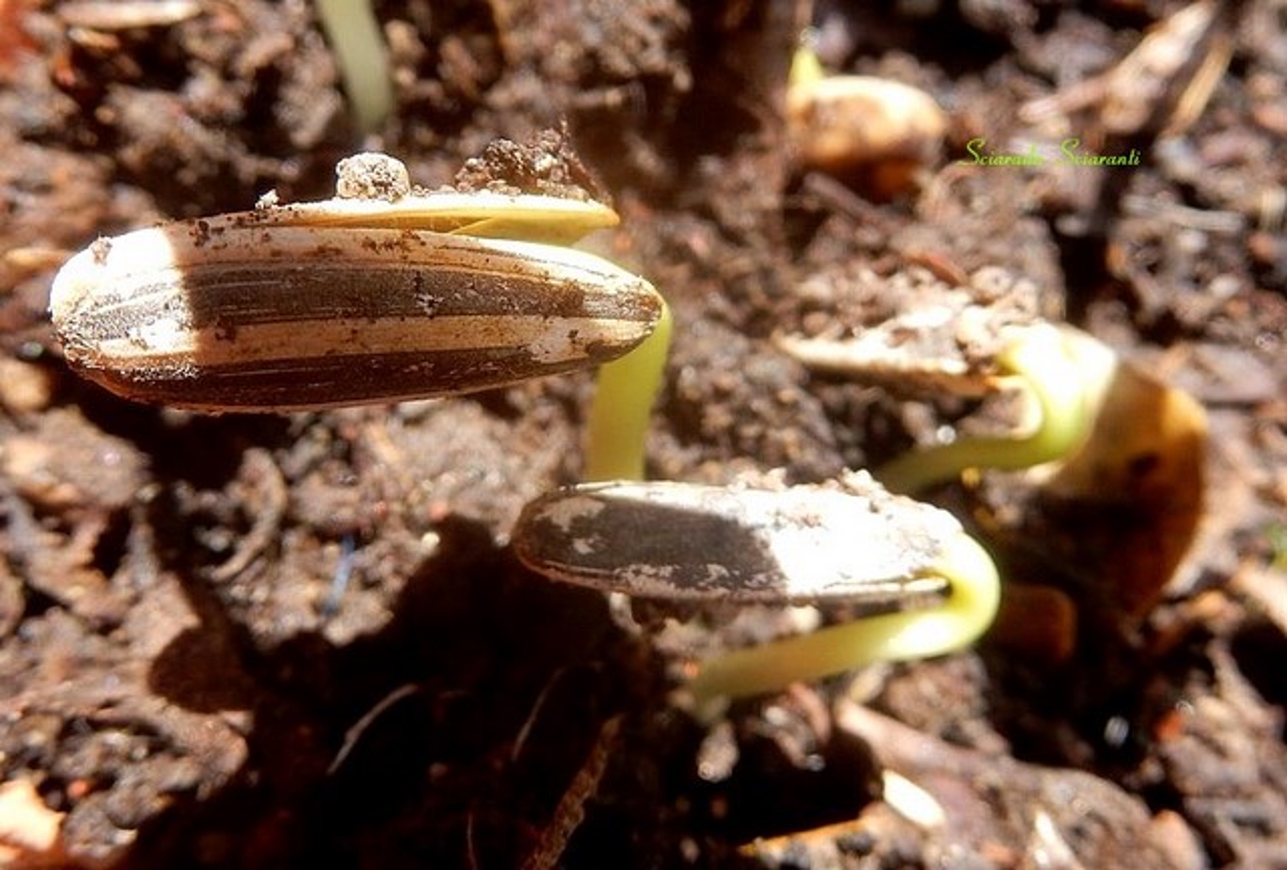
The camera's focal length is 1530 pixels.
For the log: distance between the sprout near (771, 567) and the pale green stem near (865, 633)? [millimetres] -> They're about 7 mm apart.
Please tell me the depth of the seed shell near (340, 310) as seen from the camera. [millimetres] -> The seed shell near (340, 310) sits about 33 mm away.
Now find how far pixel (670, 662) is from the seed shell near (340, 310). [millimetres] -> That's roughly 18 mm.
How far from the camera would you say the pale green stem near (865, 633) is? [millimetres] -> 43 mm.
